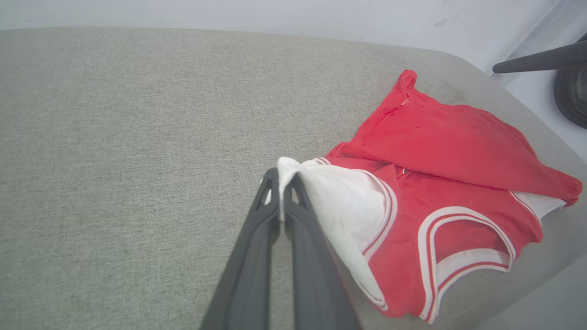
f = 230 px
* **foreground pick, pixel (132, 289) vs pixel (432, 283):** pixel (132, 289)
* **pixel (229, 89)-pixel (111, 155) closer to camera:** pixel (111, 155)
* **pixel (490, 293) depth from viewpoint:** 211 mm
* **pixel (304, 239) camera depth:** 68 mm
